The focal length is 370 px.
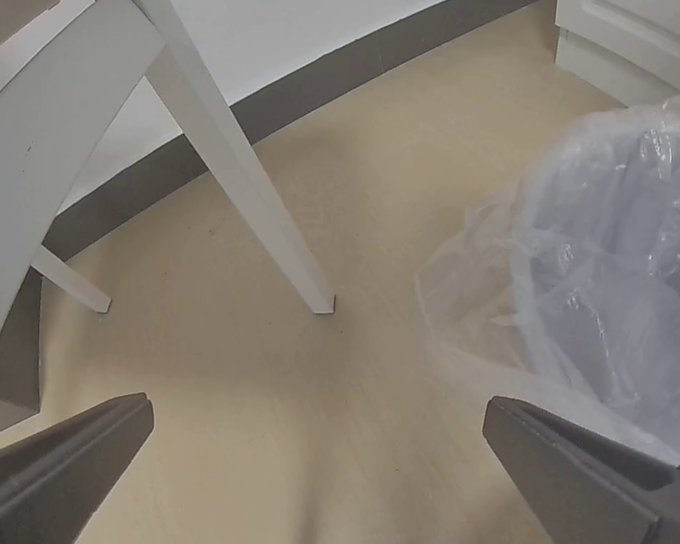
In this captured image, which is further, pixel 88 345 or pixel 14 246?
pixel 88 345

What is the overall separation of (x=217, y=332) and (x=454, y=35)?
72.6 cm

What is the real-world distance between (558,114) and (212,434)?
2.232ft

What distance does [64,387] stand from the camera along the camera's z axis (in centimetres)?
47.4

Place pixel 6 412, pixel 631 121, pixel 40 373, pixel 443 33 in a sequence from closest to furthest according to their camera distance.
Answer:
pixel 631 121
pixel 6 412
pixel 40 373
pixel 443 33

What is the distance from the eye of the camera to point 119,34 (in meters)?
0.120

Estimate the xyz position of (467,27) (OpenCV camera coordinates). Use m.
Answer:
(0.282, -0.509, 0.655)

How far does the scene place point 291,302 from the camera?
470 millimetres

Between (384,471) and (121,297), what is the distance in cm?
46.1

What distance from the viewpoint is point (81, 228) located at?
22.67 inches

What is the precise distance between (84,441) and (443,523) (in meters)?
0.363

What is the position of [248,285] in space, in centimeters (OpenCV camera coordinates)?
(-12.5, 2.0, 49.6)

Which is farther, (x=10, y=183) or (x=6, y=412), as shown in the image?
(x=6, y=412)

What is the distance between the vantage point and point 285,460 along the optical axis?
37.8 centimetres

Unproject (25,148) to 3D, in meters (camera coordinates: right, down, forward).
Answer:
(-0.099, -0.036, 0.087)

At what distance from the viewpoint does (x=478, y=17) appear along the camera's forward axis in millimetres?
646

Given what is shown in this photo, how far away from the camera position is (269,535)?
34.1cm

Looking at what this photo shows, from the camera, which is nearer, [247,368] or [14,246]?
[14,246]

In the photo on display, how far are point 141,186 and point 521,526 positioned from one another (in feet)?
2.335

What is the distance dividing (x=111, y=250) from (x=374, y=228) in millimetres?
470

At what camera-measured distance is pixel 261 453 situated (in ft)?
1.270

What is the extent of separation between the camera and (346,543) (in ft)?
1.071

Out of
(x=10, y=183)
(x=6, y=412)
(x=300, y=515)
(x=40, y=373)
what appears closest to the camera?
(x=10, y=183)
